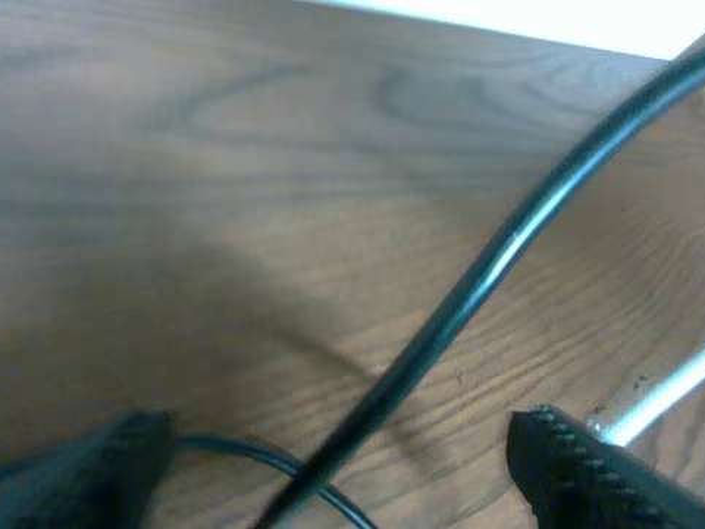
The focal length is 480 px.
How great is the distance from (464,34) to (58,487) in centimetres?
42.8

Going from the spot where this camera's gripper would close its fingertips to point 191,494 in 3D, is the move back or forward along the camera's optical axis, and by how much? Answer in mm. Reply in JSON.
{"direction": "forward", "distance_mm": 53}

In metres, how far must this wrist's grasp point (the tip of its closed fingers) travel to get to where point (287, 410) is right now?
0.086

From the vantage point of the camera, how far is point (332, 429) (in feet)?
0.591

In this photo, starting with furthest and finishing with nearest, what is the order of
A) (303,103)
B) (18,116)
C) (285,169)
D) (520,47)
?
(520,47), (303,103), (285,169), (18,116)

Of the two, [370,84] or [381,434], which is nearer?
[381,434]

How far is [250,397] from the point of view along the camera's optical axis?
17.2cm

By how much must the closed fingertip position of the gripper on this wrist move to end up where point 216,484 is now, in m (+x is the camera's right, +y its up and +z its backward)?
(-0.041, -0.037, -0.058)

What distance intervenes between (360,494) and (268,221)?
11.8 cm

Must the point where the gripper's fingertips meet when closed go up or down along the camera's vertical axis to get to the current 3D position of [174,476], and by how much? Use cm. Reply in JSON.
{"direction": "down", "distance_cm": 3.3}

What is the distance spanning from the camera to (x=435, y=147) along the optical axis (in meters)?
0.303

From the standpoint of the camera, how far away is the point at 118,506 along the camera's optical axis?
0.263ft

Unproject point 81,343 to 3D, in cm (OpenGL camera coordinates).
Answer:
(-8.9, -2.6, -15.4)

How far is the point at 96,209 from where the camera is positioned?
0.179 meters

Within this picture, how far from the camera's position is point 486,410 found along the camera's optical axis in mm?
218

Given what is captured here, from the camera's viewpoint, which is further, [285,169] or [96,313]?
[285,169]

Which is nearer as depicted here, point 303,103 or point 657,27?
point 303,103

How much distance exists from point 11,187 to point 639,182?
450 mm

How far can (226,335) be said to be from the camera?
0.179m

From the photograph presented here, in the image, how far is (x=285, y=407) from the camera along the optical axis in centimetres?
17.6

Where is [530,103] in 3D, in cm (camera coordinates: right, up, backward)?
(14.7, 13.3, -39.5)

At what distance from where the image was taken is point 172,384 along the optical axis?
16.1cm

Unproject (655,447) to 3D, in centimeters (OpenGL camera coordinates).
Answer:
(16.4, -9.9, -25.9)

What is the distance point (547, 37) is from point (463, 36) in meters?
0.128

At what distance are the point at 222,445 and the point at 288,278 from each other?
0.240 ft

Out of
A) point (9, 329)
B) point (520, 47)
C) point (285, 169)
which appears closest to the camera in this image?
point (9, 329)

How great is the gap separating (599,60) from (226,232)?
1.669ft
